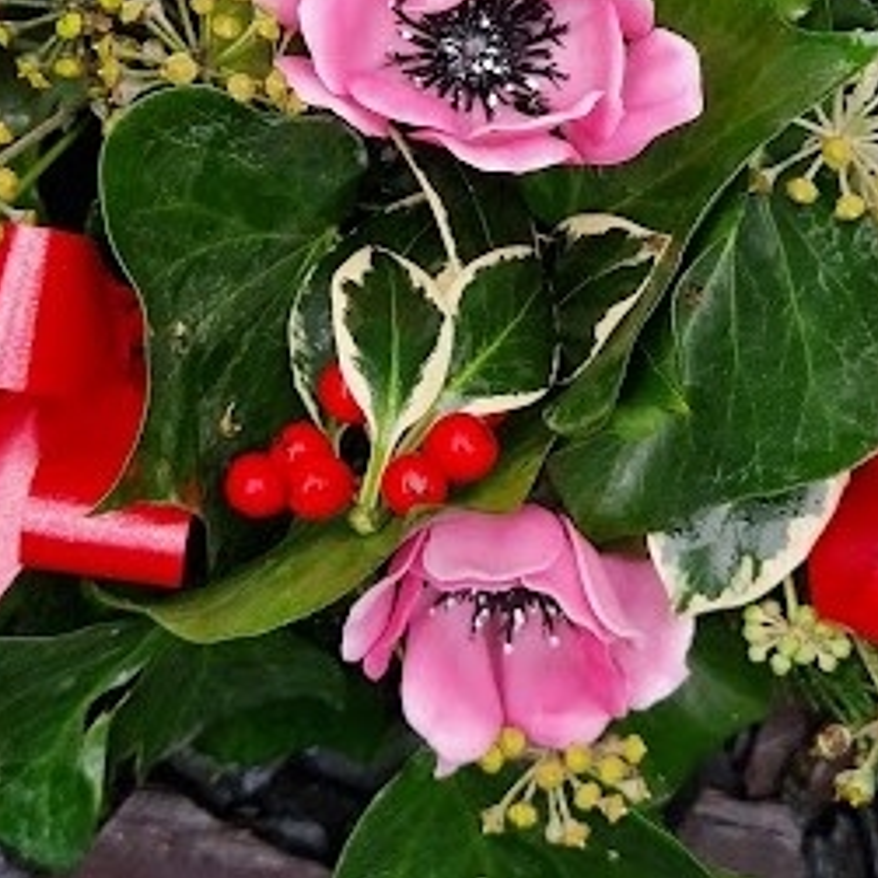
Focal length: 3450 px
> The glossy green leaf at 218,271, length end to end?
8.3 cm.
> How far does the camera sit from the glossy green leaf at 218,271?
63.1 cm.
